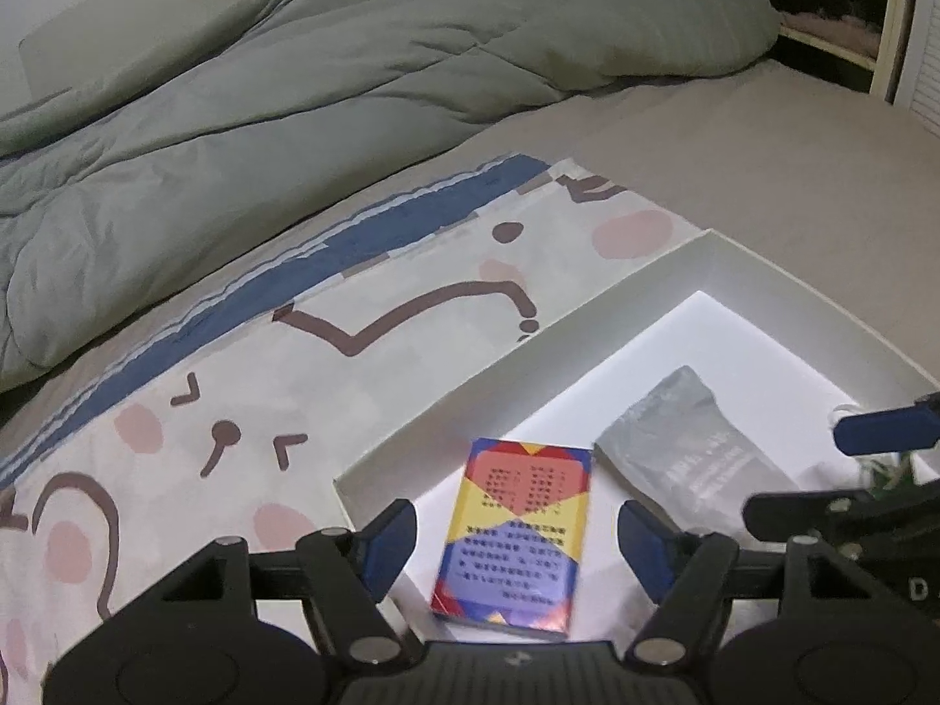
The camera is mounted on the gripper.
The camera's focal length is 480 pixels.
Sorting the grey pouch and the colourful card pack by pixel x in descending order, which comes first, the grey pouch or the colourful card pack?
the grey pouch
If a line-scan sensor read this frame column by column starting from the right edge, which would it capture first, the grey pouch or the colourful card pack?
the grey pouch
